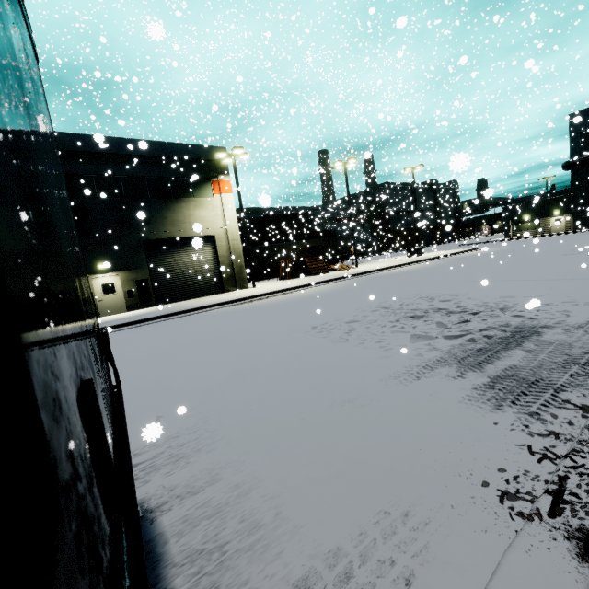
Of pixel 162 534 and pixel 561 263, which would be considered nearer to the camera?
pixel 162 534

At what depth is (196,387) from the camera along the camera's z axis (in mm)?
5355

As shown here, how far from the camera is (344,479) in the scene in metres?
2.70

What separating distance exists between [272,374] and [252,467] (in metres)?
2.45

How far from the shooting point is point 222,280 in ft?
74.9

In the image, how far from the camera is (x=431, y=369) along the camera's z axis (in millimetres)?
4699

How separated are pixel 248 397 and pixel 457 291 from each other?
30.7 ft

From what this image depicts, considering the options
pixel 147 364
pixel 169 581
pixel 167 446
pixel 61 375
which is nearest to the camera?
pixel 61 375

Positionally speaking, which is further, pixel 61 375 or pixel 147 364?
pixel 147 364

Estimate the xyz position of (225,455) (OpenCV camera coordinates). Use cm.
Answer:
(-77, 179, 329)

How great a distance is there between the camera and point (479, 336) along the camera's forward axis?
5871 mm

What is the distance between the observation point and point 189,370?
6379 mm

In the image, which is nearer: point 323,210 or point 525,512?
point 525,512

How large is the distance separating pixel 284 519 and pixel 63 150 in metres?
22.5

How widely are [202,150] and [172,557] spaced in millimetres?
23810

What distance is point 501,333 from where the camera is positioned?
19.2 feet

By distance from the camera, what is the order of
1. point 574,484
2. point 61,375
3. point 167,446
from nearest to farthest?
1. point 61,375
2. point 574,484
3. point 167,446

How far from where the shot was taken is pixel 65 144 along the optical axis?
17141 mm

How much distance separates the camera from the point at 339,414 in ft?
12.4

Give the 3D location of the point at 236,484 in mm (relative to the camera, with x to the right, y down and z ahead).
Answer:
(-554, 1830, 2836)

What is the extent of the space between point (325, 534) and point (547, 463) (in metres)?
2.01

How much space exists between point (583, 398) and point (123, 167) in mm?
23209

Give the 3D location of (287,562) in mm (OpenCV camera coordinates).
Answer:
(-48, 1859, 2041)
